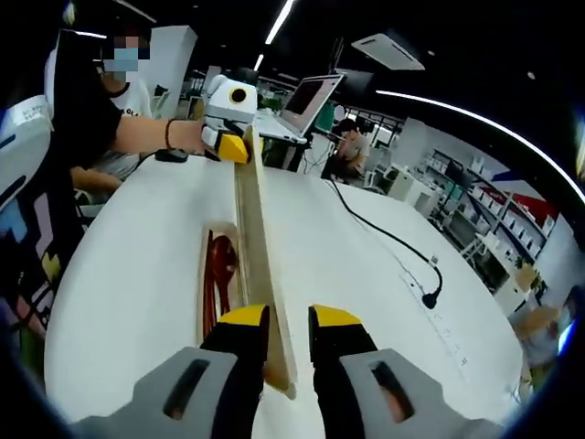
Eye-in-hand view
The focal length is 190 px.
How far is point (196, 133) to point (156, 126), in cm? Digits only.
10
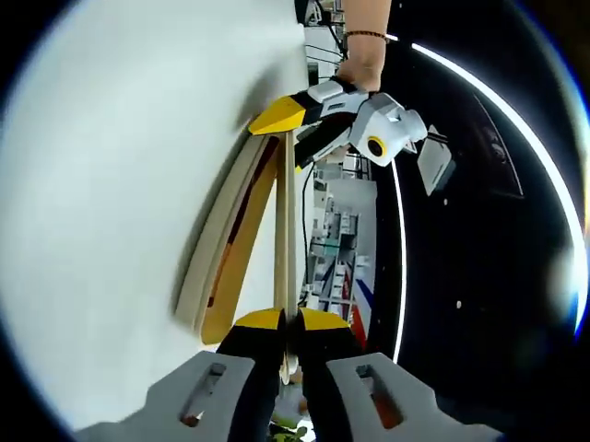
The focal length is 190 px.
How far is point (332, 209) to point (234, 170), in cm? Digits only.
572
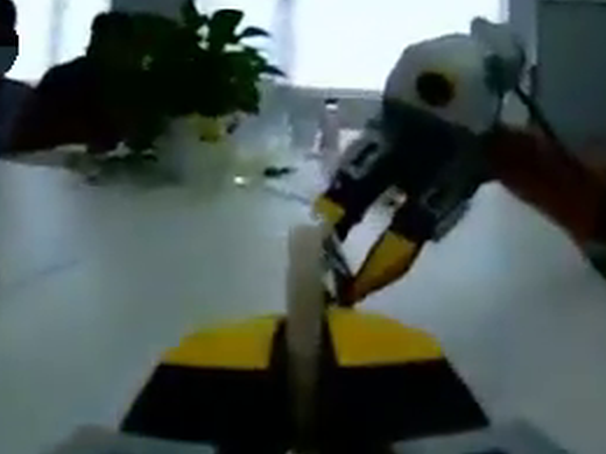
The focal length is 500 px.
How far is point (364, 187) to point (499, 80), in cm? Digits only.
11
